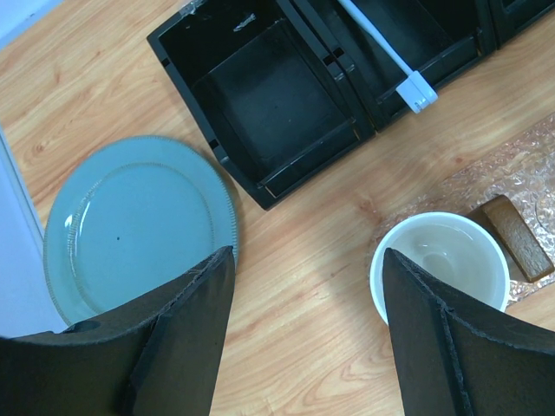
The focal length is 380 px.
the spot at column 441, row 359 distance to camera (centimetres): 8.0
the spot at column 336, row 292 distance to camera (centimetres): 34.3
the spot at column 505, row 233 distance to camera (centimetres): 23.2
the spot at column 254, row 333 distance to camera (centimetres): 36.2
the spot at column 127, row 198 distance to camera (centimetres): 41.3
the spot at column 210, row 172 distance to camera (centimetres): 37.6
estimated depth of the spot at column 413, row 149 (centimetres): 33.7
